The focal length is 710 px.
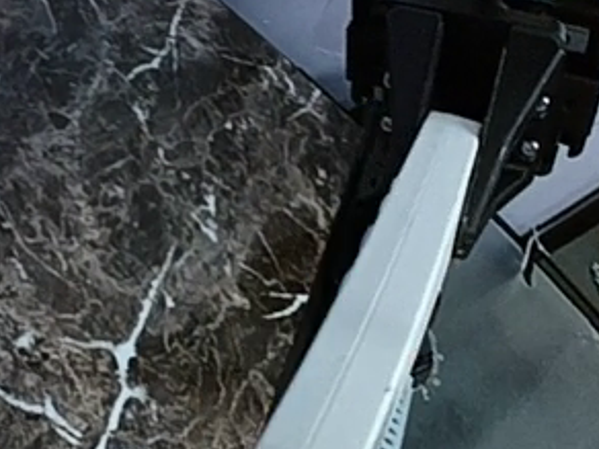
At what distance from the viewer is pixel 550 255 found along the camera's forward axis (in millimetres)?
936

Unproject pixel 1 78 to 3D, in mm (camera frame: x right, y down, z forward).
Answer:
(-213, -105, 466)

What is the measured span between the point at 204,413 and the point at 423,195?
1.012ft

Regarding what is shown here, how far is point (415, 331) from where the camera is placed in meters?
0.145

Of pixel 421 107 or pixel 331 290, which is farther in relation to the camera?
pixel 331 290

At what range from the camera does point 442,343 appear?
0.665 metres

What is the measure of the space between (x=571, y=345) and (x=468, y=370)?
10.60 inches

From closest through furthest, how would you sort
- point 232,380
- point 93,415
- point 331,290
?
1. point 93,415
2. point 232,380
3. point 331,290

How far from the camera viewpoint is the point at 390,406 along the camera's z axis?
0.130 metres

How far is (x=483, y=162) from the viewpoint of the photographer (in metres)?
0.214

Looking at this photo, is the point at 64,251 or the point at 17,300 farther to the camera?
the point at 64,251

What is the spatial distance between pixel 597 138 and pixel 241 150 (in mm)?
443

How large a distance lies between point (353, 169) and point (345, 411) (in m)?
0.569

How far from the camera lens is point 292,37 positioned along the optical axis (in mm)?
801

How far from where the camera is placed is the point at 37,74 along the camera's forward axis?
0.492m

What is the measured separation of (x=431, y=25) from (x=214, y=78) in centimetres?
42.7

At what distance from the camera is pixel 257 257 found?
558mm

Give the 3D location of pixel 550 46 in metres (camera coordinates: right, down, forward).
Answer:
(0.086, -0.059, 0.224)

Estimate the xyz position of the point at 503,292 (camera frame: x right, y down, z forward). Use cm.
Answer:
(24.1, 8.0, 80.6)

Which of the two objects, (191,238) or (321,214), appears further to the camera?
(321,214)

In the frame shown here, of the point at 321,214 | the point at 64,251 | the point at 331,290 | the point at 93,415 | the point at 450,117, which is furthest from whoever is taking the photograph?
the point at 321,214

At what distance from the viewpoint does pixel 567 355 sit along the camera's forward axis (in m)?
0.847

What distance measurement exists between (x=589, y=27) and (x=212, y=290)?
34.0 centimetres
